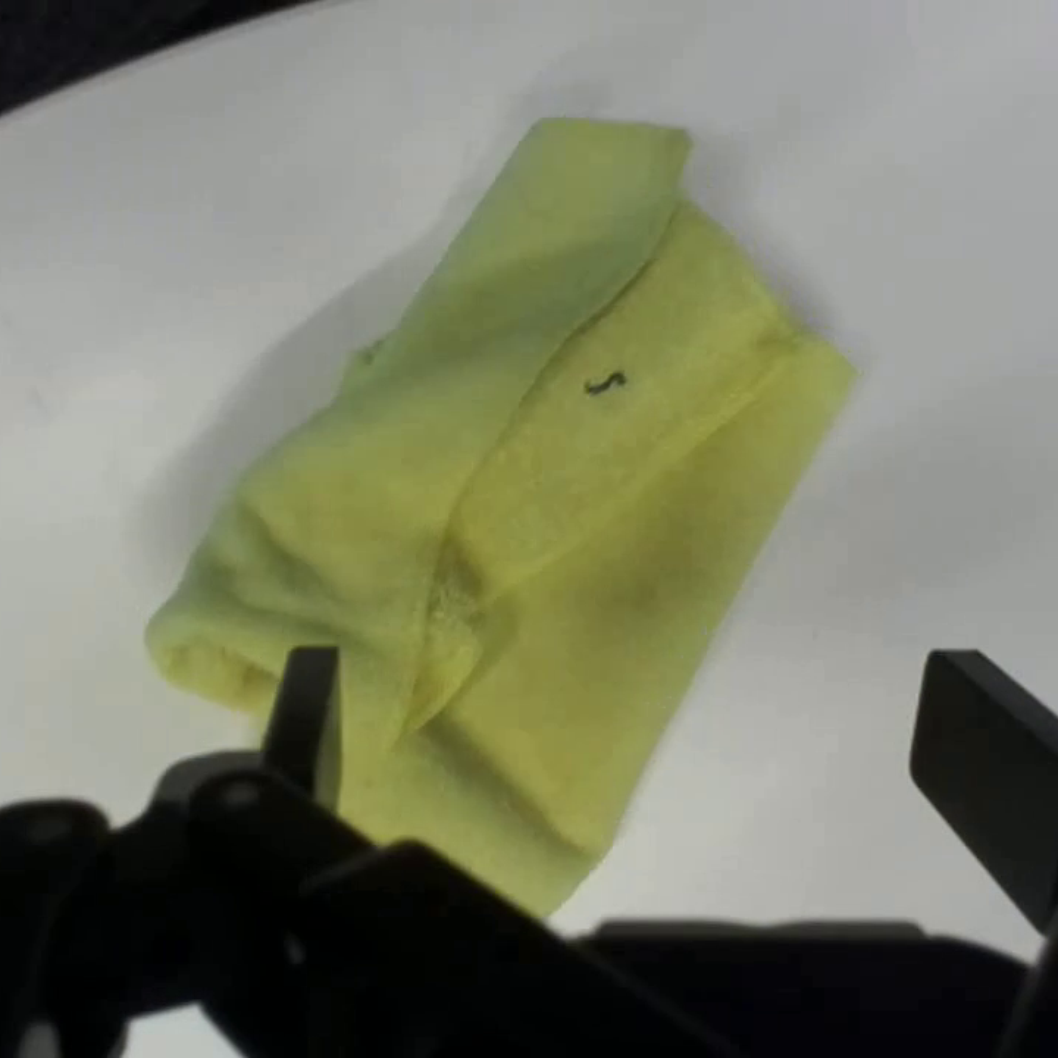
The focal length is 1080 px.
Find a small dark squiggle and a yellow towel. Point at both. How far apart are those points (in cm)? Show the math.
Small dark squiggle: at (606, 384), depth: about 27.5 cm
Yellow towel: at (513, 516), depth: about 29.3 cm
Gap in the image plane: about 4.0 cm
Depth gap = 29.3 - 27.5 = 1.8 cm
Straight-line distance = sqrt(gap in the image plane^2 + depth gap^2) = sqrt(4.0^2 + 1.8^2) = 4.4 cm
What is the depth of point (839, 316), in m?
0.289
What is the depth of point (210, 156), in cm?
29.9
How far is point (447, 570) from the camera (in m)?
0.293
